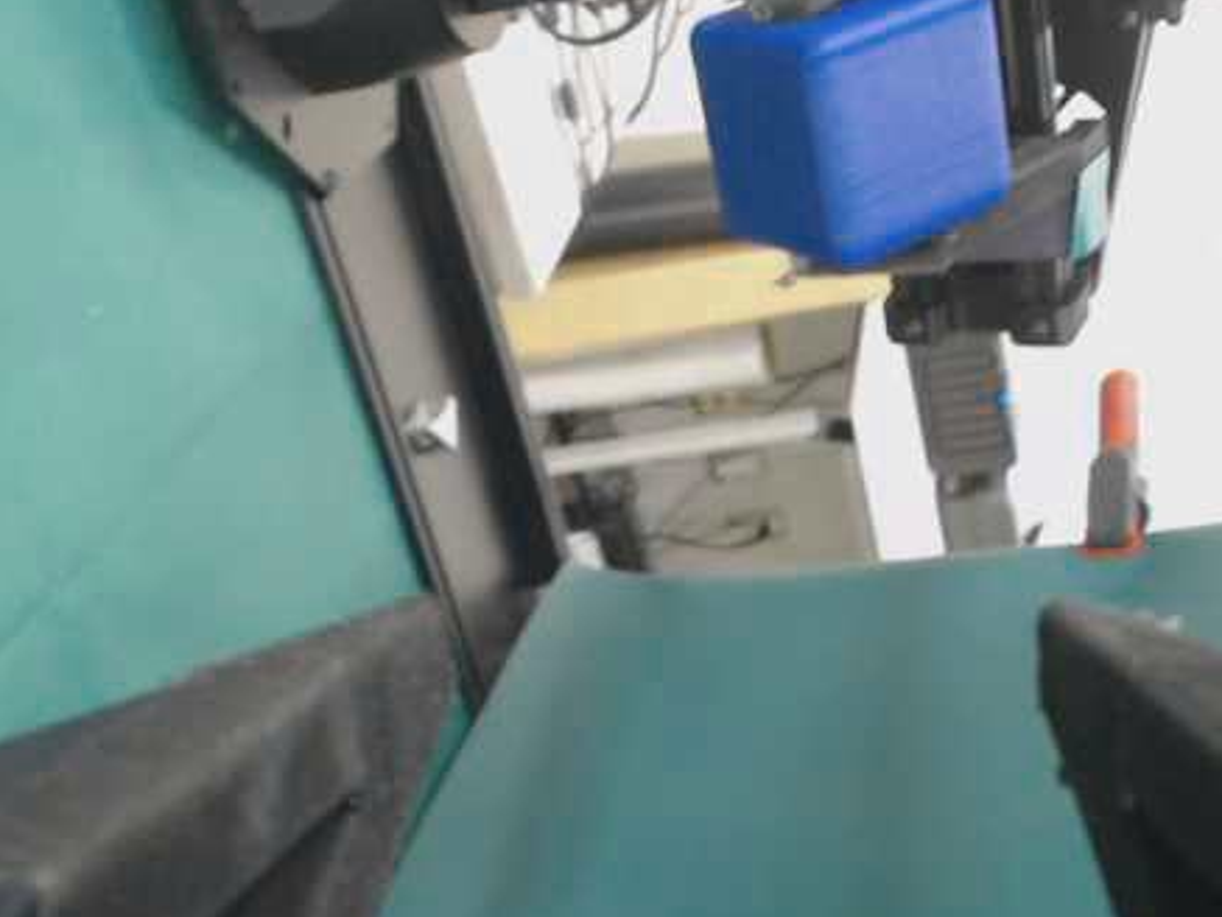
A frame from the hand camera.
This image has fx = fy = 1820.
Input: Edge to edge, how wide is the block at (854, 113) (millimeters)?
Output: roughly 52 mm
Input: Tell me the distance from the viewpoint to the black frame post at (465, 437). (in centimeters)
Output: roughly 87.0 cm
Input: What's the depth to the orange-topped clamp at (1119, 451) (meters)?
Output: roughly 0.918 m
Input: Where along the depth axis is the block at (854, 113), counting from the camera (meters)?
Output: roughly 0.301 m
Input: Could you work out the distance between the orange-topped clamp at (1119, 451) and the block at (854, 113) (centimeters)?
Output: roughly 63.7 cm
